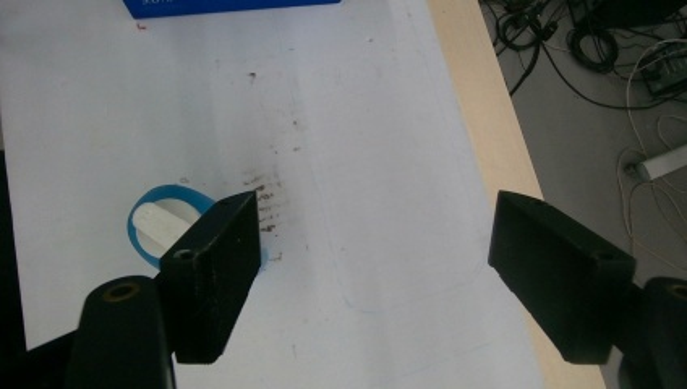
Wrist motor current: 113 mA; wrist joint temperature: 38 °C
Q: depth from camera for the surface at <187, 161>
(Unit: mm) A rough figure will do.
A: Around 382 mm.
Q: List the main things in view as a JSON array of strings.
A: ["black gripper jaws", "table with white surface", "blue and white object", "blue box-like object", "cables", "floor"]
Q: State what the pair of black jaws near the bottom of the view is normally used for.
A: Gripping objects
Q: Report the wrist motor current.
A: The wrist motor current is 113 mA.
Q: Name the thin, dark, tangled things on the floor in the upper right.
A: Black cables
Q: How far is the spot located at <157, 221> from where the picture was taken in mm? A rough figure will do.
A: Around 182 mm.
